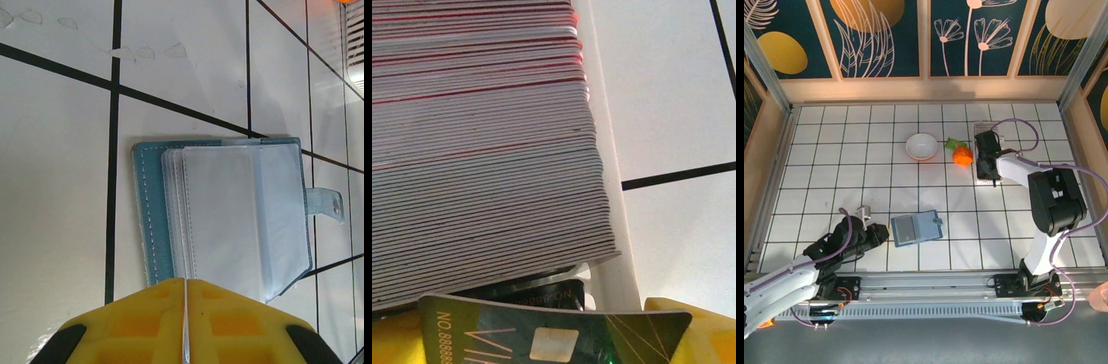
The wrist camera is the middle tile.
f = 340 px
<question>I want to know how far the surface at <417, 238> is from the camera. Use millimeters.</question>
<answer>69 millimeters.</answer>
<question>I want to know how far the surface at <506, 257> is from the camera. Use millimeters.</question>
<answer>73 millimeters.</answer>
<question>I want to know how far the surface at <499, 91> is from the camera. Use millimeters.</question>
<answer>80 millimeters.</answer>
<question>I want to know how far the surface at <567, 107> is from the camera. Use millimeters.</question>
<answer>83 millimeters.</answer>
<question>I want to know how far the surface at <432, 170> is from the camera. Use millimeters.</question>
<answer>72 millimeters.</answer>
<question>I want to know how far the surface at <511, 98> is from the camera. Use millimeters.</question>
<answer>80 millimeters.</answer>
